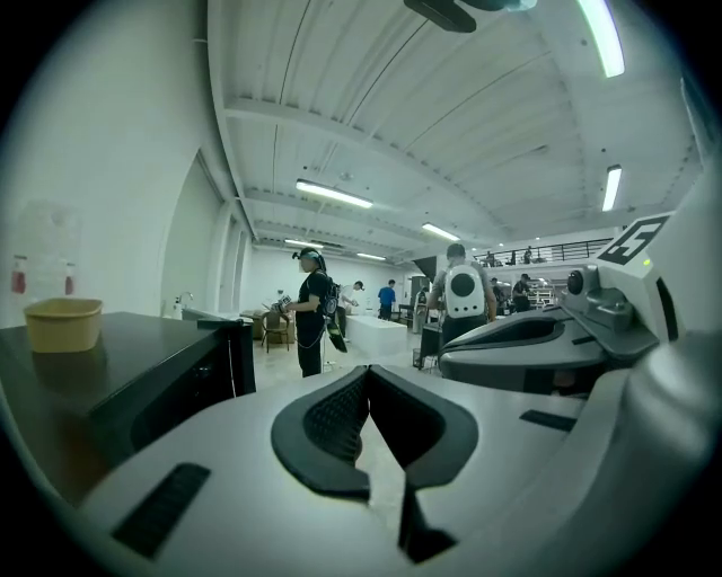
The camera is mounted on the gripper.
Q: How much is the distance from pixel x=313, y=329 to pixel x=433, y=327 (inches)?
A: 67.2
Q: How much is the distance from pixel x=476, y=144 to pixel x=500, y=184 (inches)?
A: 35.3
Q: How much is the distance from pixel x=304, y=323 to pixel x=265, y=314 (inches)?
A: 73.9
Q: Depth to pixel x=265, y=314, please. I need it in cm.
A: 287.2
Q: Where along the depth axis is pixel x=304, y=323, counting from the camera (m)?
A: 1.490
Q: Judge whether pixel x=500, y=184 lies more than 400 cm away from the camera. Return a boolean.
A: False
